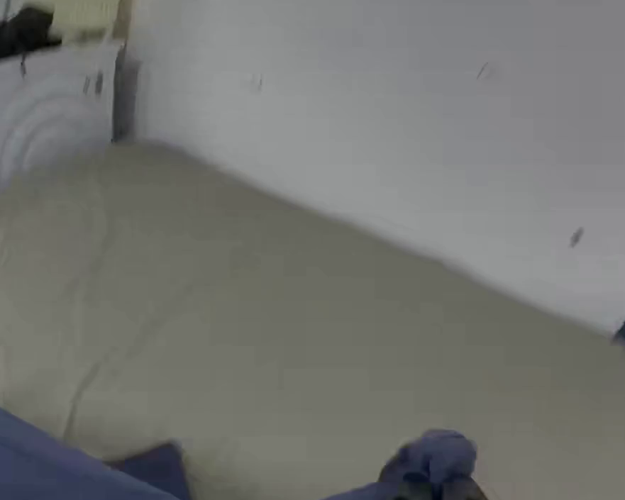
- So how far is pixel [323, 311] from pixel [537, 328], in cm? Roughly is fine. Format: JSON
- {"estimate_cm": 53}
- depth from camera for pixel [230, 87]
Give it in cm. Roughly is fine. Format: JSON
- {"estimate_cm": 119}
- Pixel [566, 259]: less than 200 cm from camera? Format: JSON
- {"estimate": true}
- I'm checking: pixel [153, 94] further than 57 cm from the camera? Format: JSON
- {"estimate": true}
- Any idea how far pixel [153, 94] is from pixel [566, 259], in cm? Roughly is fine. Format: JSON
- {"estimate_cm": 144}
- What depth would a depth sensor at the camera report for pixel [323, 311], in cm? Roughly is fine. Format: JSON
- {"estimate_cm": 83}
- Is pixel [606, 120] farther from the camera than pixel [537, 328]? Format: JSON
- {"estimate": false}
